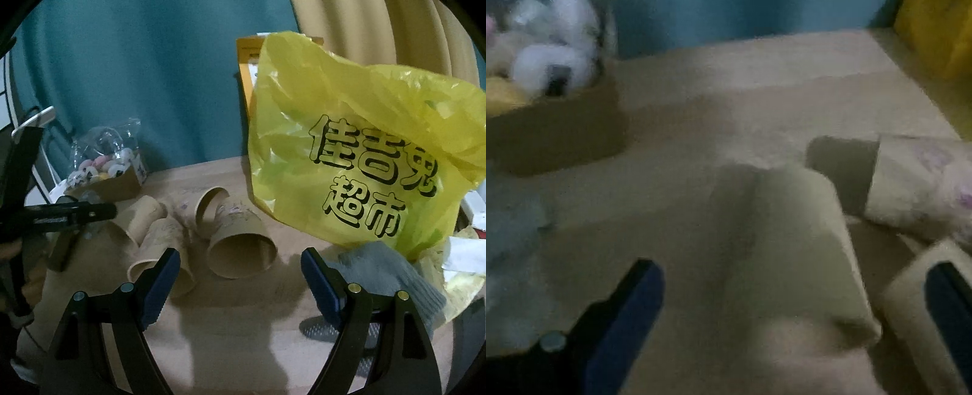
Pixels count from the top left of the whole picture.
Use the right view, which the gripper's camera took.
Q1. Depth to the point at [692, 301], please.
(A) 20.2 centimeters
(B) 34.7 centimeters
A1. A

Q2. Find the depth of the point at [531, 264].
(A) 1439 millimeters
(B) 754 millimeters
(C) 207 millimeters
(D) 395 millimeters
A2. C

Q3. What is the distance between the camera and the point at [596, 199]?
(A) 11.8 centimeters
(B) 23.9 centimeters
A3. B

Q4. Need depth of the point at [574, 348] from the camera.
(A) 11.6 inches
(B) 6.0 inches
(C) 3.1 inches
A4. C

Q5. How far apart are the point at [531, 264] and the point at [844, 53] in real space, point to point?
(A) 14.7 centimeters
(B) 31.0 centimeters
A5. B

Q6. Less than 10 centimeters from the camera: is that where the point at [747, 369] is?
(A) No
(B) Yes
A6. A

